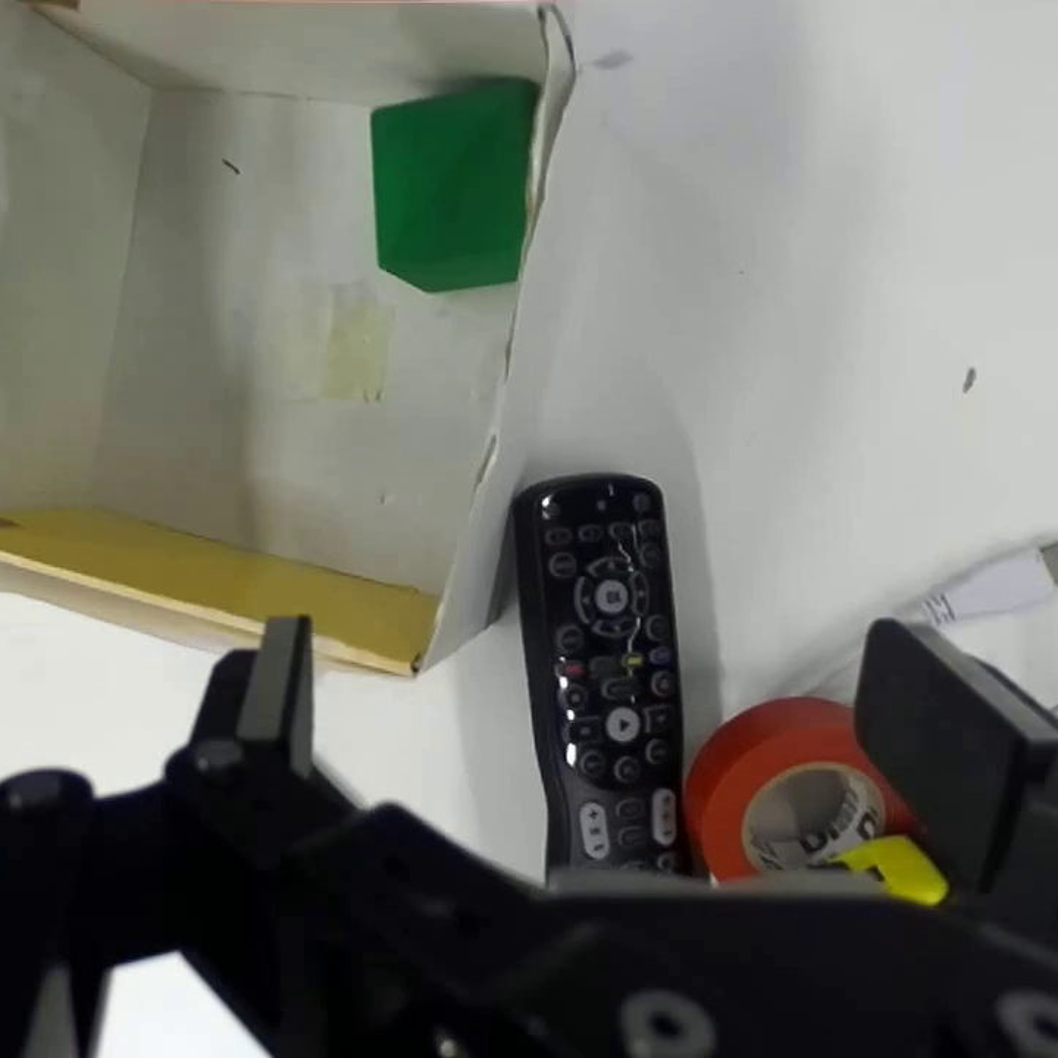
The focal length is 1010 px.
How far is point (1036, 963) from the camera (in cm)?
7.6
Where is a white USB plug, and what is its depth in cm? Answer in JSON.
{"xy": [994, 582], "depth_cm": 30.8}
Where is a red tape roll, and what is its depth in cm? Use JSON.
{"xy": [735, 786], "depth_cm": 29.9}
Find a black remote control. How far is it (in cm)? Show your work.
Location: (612, 634)
Edge pixels: (528, 687), (681, 672)
Span in pixels = √((681 - 528)² + (687 - 672)²) = 154 px
Actual span ≈ 4.9 cm
Distance = focal length × actual span / span in pixels = 1010 × 4.9 / 154 = 32.1 cm
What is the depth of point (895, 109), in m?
0.310
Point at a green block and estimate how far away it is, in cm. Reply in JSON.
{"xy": [457, 182], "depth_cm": 30.2}
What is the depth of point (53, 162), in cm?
34.2
